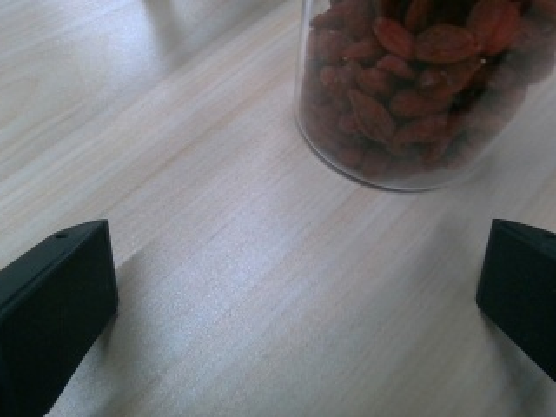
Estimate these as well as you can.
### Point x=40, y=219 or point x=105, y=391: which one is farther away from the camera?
point x=40, y=219

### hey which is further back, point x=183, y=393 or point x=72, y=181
point x=72, y=181

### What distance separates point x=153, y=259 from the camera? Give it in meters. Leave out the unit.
0.128

